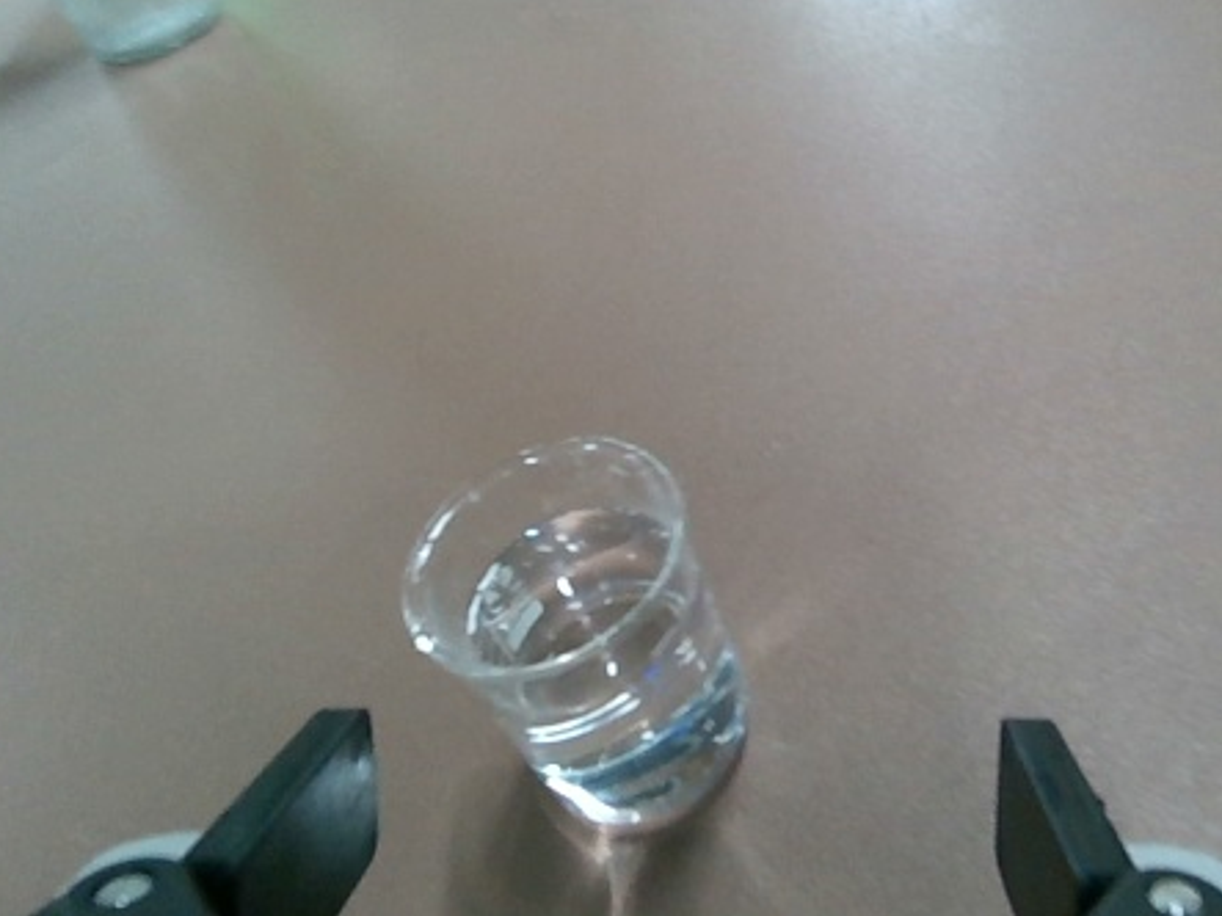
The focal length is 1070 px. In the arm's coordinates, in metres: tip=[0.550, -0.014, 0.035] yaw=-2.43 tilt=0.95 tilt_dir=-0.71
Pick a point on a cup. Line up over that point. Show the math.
Cup: at (553, 580)
Where the gripper would land: (753, 842)
Offset right in the image ~ -0.032 m
Offset up in the image ~ 0.042 m
Image right, in the arm's axes = (cos(yaw), sin(yaw)) = (cos(-2.43), sin(-2.43)) = (-0.757, -0.653)
Image up, in the arm's axes = (-sin(yaw), cos(yaw)) = (0.653, -0.757)
Move = offset right * image right + offset up * image up = -0.032 * (-0.757, -0.653) + 0.042 * (0.653, -0.757) = (0.052, -0.011) m
New position = tip + move = (0.550, -0.014) + (0.052, -0.011) = (0.602, -0.025) m
Distance to move = sqrt(0.052**2 + (-0.011)**2) = 0.053 m
Already lined up (within 0.02 m)? 0.053 >= 0.02, so no
